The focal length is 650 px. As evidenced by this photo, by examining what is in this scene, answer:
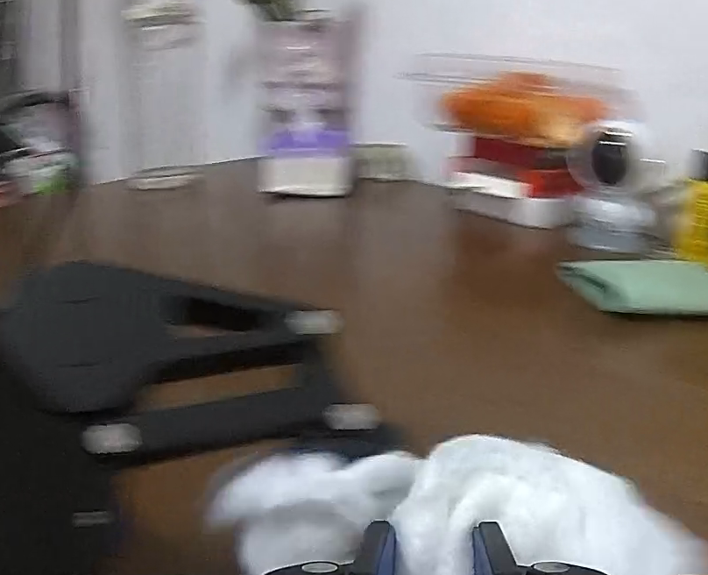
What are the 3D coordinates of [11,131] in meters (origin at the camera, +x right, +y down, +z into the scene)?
(-1.483, -0.716, 2.523)

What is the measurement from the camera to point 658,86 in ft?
2.160

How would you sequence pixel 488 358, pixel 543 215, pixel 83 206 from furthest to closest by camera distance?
pixel 83 206 → pixel 543 215 → pixel 488 358

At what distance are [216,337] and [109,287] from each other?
3.4 centimetres

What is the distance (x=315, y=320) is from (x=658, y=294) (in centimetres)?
35.5

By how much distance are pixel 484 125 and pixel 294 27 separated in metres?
0.420

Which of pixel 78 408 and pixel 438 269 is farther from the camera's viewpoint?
pixel 438 269

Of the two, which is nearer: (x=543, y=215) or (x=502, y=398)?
(x=502, y=398)

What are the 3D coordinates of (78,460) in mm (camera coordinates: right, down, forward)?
(-71, 41, 152)

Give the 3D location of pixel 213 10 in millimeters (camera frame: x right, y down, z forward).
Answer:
(-324, -622, 1361)

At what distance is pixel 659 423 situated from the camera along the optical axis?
319mm

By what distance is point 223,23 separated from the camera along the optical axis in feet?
4.425

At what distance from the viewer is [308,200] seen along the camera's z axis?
827mm

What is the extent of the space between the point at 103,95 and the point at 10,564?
7.002ft

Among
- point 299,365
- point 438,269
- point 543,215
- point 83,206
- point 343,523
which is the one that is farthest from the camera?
point 83,206

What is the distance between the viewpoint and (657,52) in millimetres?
651

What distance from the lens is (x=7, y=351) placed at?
0.156m

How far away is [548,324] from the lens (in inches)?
17.61

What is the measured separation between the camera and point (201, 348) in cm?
17.6

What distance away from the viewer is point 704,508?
0.815 feet

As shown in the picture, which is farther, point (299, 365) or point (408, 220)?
point (408, 220)

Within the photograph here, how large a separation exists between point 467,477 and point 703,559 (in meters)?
0.139

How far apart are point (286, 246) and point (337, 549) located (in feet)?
1.639
